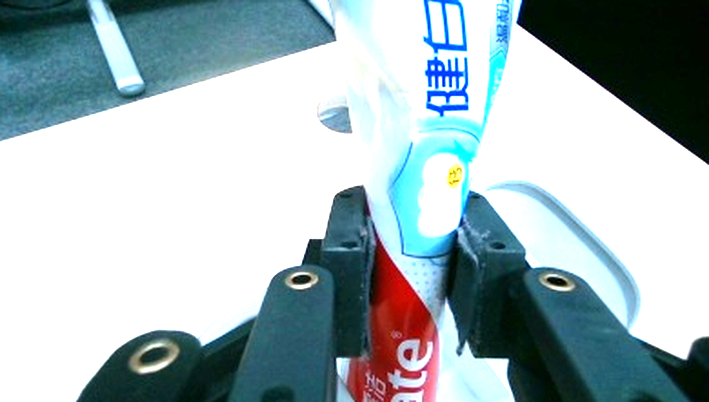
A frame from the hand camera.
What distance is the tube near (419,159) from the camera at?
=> 75mm from the camera.
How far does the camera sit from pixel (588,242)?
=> The camera is 144mm from pixel (588,242).
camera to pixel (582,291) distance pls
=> Roughly 67mm.
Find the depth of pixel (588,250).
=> The depth is 144mm.
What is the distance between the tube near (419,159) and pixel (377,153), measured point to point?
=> Estimated: 9mm.
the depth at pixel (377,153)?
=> 80mm.
